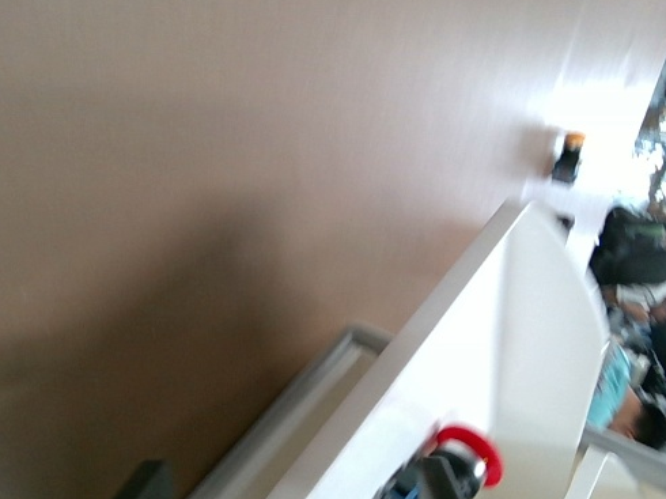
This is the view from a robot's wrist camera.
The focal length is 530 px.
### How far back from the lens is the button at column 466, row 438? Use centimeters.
28.1 centimeters.

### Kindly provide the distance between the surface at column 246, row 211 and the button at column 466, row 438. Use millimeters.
183 millimeters.

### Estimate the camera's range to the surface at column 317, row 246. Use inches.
15.6 inches.

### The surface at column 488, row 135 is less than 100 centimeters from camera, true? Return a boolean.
True

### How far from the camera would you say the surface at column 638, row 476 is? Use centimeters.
39.8 centimeters.

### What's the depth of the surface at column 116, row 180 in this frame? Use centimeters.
25.0 centimeters.

